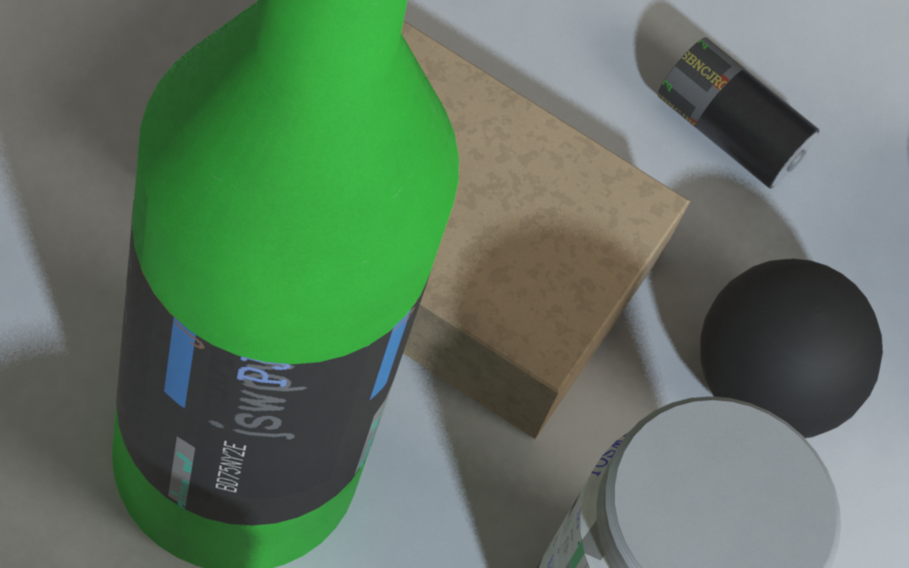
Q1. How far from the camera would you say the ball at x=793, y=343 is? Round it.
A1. 70 centimetres

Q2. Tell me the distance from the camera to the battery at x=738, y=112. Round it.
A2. 77 centimetres

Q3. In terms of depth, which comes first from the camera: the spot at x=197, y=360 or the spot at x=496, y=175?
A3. the spot at x=197, y=360

